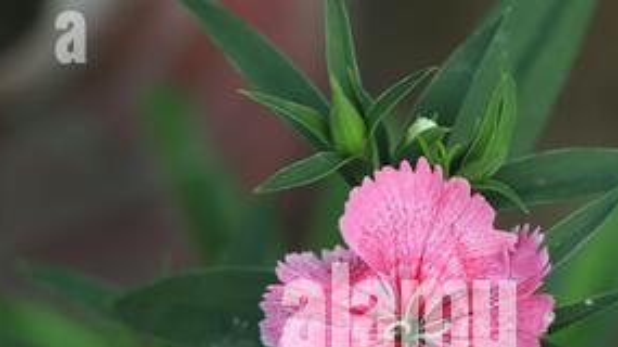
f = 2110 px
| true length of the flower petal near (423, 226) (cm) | 1.9 |
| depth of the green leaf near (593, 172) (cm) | 25.7 |
